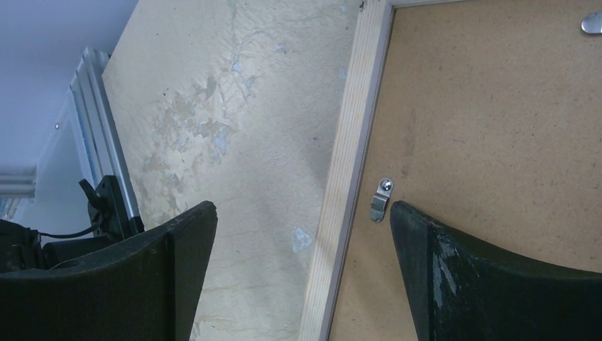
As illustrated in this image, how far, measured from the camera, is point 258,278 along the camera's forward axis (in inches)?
8.84

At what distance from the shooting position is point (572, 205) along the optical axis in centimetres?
12.0

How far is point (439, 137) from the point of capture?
5.94 inches

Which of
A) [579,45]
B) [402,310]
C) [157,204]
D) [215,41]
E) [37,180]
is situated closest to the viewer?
[579,45]

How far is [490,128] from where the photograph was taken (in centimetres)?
13.8

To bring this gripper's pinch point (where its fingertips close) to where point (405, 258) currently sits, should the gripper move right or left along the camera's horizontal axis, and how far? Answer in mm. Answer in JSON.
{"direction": "right", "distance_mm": 43}

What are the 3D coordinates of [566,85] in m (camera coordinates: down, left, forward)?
(-0.036, -0.105, 0.123)

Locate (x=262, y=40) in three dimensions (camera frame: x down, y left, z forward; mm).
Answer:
(-101, 33, 228)

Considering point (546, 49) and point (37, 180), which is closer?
point (546, 49)

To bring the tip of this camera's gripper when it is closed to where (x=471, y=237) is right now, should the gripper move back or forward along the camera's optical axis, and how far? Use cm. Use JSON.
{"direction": "back", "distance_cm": 5.3}

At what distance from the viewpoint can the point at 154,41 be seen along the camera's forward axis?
0.325 metres

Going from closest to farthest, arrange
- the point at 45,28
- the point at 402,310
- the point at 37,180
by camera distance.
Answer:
1. the point at 402,310
2. the point at 45,28
3. the point at 37,180

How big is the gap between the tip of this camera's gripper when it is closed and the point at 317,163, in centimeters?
5.2

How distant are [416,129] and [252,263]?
0.149 metres

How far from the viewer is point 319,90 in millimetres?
196

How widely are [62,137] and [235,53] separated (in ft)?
1.297

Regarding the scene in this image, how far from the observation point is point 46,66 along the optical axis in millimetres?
420

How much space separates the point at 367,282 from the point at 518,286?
0.355 feet

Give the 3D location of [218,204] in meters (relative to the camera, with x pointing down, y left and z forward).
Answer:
(0.023, 0.073, 0.253)

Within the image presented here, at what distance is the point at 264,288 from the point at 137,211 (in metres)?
0.203

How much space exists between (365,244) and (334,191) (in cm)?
3.3

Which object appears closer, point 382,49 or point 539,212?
point 539,212

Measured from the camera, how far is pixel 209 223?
0.137m

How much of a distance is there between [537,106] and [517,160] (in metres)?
0.024

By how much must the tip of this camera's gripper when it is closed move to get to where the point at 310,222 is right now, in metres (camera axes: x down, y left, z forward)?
(0.015, -0.004, 0.048)

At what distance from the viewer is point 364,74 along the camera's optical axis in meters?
0.164

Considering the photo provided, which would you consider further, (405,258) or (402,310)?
(402,310)
